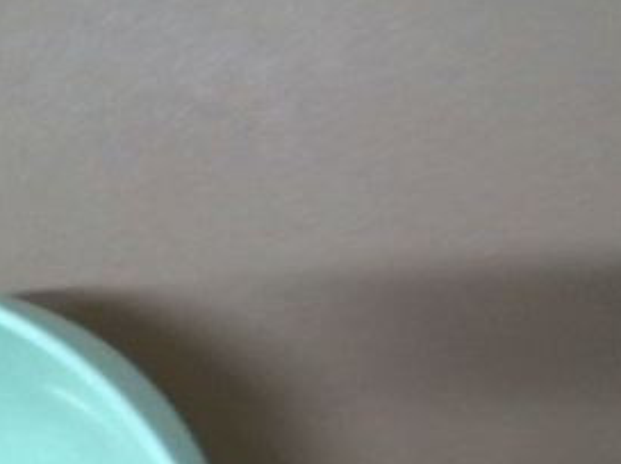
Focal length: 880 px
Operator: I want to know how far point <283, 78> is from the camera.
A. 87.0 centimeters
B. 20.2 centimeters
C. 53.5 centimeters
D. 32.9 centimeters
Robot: B
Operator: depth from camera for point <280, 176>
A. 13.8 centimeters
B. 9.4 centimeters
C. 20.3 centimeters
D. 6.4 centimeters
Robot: C
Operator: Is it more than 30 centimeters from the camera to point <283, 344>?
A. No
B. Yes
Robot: A
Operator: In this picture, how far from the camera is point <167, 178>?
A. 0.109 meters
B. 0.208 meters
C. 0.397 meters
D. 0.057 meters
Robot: B
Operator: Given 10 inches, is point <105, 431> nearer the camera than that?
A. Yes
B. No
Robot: A
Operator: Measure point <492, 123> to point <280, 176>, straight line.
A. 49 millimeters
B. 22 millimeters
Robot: A
